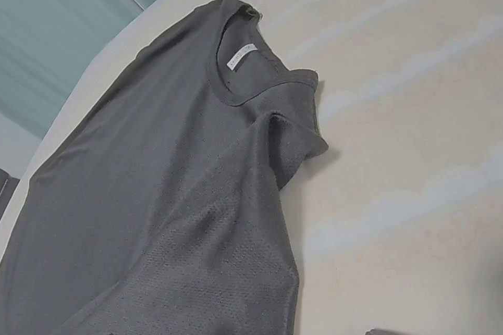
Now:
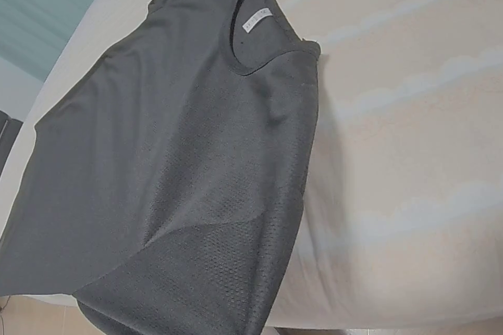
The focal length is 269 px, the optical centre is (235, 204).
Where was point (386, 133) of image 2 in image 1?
[483, 244]
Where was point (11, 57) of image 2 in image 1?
[12, 115]
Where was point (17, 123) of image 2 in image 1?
[16, 181]
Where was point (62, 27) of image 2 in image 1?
[61, 87]
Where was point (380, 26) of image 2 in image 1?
[433, 73]
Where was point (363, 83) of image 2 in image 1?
[431, 159]
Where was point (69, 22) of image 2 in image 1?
[68, 82]
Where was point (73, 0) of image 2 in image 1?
[72, 60]
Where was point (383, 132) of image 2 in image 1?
[478, 241]
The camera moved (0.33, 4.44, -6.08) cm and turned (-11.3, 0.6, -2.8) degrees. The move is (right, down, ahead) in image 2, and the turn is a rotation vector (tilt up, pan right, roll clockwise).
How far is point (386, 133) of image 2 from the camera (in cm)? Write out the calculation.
Match in image 1: (483, 244)
Lens distortion: too large to triangulate
Depth by eye ~ 14.1 cm
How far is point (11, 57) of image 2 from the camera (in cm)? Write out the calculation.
Match in image 1: (12, 115)
Lens distortion: too large to triangulate
Depth by eye ~ 182.6 cm
